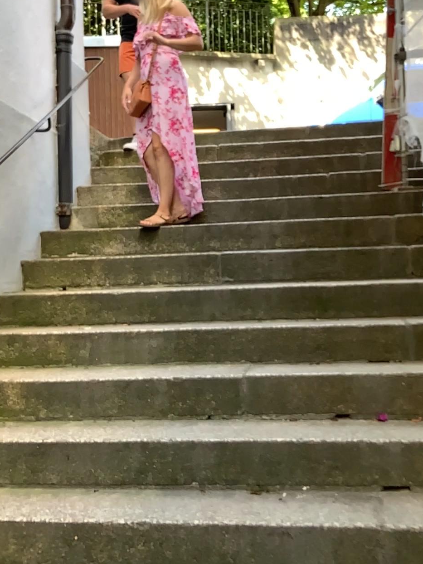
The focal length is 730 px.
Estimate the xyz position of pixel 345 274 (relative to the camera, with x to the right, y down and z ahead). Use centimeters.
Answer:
(67, -4, 365)

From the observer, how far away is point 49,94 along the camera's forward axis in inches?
188

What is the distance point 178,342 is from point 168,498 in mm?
979

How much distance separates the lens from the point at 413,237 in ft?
13.0

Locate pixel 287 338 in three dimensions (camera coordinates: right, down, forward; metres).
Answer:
(0.35, 0.26, 3.34)

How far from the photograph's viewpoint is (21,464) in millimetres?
2797

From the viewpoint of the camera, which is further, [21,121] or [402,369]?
[21,121]

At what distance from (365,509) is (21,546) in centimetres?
112

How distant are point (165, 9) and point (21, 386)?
249 cm

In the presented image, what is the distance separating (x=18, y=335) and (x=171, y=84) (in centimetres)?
181

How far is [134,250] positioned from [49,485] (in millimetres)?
1817

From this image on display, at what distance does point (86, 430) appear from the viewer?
2.91m

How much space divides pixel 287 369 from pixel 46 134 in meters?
2.52

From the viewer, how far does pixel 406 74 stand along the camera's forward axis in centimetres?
443

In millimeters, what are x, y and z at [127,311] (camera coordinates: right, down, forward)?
(-423, 149, 3721)

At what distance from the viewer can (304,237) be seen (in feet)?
13.4

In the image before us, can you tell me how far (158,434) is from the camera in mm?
2821

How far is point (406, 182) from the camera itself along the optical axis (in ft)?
15.3

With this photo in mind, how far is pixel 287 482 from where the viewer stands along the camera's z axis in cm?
260
